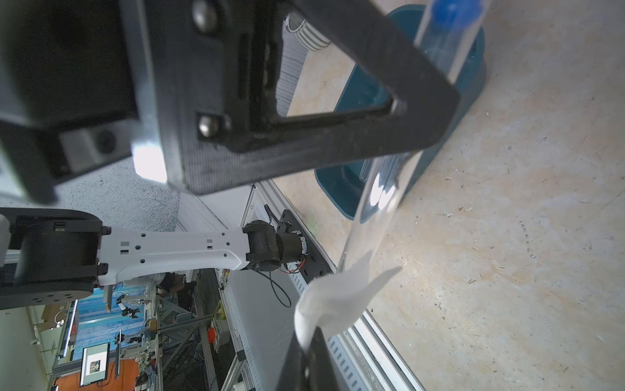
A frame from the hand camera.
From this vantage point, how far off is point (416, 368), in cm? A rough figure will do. 30
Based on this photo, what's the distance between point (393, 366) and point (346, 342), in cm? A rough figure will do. 9
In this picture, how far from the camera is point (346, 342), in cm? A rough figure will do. 39
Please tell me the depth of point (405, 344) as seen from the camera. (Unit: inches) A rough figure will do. 12
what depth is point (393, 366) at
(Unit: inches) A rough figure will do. 13
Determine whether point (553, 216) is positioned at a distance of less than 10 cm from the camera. no
